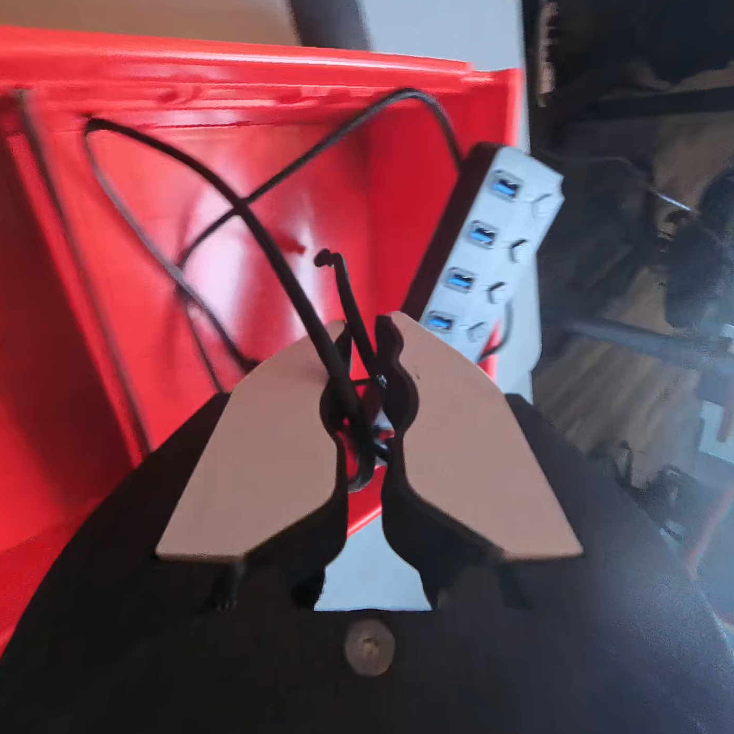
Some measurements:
How far does the point at (109, 513) lie from the point of view of this shot? Use a full sentence. The camera is separated from the point at (109, 513) by 70 mm.
What distance separates the point at (109, 513) from the point at (632, 444)? Use a full sentence. distance from the point at (109, 513) to the point at (632, 444) is roughly 4233 mm
For the point at (295, 206) and the point at (424, 88), how much farther from the camera is the first? Use a full sentence. The difference in camera distance, the point at (295, 206) minus the point at (424, 88), is 66 mm.
How far is the point at (632, 444) from where the picture was taken? Use a full sentence. Seen from the camera, the point at (632, 444) lies at a depth of 3572 mm.
How far off is the point at (722, 555) from whoever took this picture? Use a full sentence. The point at (722, 555) is at a depth of 3182 mm.
How far is it from the point at (295, 206) over to the point at (238, 572)? Use a full sentence. The straight-line distance between the point at (295, 206) and the point at (238, 572) is 227 mm.
Let me know the depth of the point at (272, 175). Use a full sentence. From the look of it, the point at (272, 175) is 235 mm from the camera.
How far into the scene is the point at (238, 572), counting from the camera? Use a full sentence. From the lens, the point at (238, 572) is about 63 mm away.
